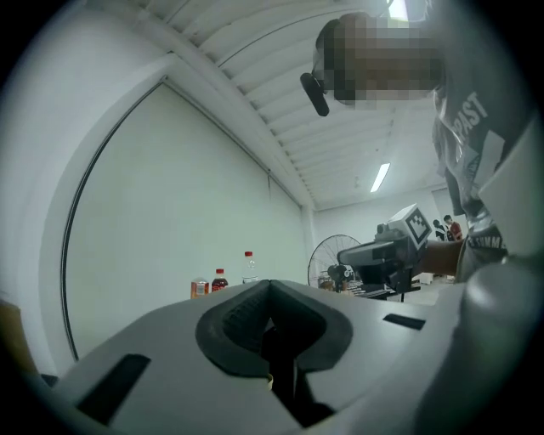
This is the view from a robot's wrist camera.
Query: What depth does the camera see the spot at pixel <306, 164> at? Use a full sentence.
Result: The spot at pixel <306, 164> has a depth from the camera of 2.18 metres.
Query: What's the spatial distance between the spot at pixel <198, 121> and the spot at pixel <243, 123>? Use a full sentence.
Result: The direct distance between the spot at pixel <198, 121> and the spot at pixel <243, 123> works out to 0.49 metres.
Query: depth from camera for the spot at pixel <308, 200>
Use a full sentence.
Result: The camera is separated from the spot at pixel <308, 200> by 3.16 metres.
Query: Give the 3D distance separating the spot at pixel <308, 200> and the spot at pixel <189, 234>. Use a full sentence.
Result: The spot at pixel <308, 200> and the spot at pixel <189, 234> are 2.88 metres apart.
